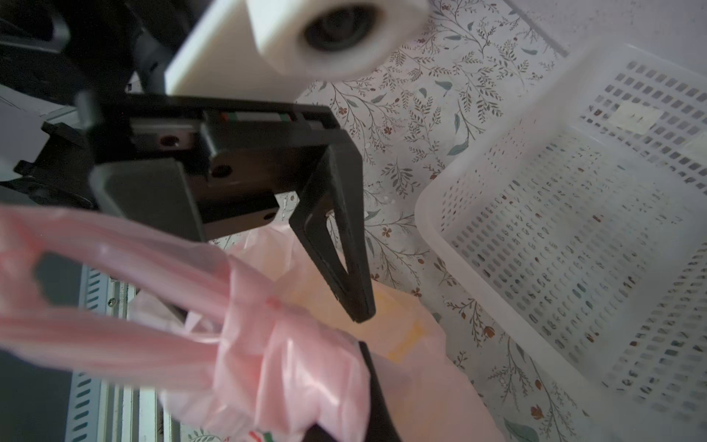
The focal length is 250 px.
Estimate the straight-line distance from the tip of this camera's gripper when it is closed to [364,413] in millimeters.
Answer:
33

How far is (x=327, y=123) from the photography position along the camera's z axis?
0.131 meters

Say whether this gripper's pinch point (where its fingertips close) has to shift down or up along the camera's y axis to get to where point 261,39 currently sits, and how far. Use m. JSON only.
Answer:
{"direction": "up", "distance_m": 0.087}

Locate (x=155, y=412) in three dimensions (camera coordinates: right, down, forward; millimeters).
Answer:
(-232, 218, 293)

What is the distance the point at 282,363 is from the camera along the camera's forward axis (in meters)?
0.066

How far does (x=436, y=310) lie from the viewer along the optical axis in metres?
0.301

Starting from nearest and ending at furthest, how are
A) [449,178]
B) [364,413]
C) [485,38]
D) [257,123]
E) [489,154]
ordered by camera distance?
[364,413]
[257,123]
[449,178]
[489,154]
[485,38]

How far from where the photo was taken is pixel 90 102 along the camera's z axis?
7.6cm

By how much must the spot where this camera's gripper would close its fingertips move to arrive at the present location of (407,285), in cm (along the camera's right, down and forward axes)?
(7.2, 3.1, 21.9)

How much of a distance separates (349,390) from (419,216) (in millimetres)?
195

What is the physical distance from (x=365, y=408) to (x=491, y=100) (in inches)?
18.77

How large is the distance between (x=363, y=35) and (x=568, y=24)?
23.77 inches

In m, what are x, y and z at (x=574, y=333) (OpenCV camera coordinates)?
(0.250, 0.122, 0.275)

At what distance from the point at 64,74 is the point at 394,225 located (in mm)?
317

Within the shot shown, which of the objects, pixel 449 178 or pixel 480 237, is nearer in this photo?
pixel 449 178

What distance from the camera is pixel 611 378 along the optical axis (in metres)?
0.255

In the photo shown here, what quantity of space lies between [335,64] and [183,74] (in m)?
0.056

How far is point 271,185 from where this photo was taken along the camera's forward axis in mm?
123

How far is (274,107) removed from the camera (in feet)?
0.361

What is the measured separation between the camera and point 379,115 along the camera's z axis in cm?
42.7

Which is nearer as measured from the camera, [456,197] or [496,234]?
[456,197]

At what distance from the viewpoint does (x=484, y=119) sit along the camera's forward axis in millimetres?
400

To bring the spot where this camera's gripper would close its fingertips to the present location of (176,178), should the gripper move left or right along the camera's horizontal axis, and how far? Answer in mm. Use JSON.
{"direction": "left", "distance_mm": 59}

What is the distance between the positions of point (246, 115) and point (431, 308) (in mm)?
285

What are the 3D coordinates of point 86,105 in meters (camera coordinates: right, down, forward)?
(-0.082, -0.032, 0.076)

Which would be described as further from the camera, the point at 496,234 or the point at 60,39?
the point at 496,234

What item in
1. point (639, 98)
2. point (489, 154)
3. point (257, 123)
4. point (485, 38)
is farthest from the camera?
point (485, 38)
